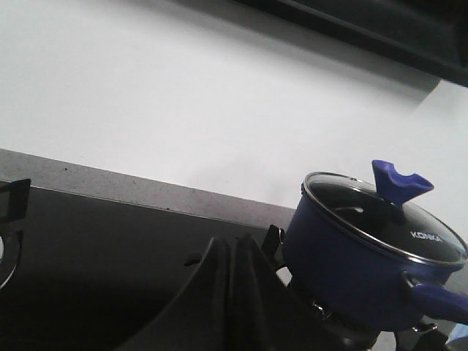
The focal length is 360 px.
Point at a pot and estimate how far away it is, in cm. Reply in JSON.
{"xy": [371, 255], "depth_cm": 30.3}
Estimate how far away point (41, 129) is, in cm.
53.3
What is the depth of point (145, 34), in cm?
50.6
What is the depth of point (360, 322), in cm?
32.6
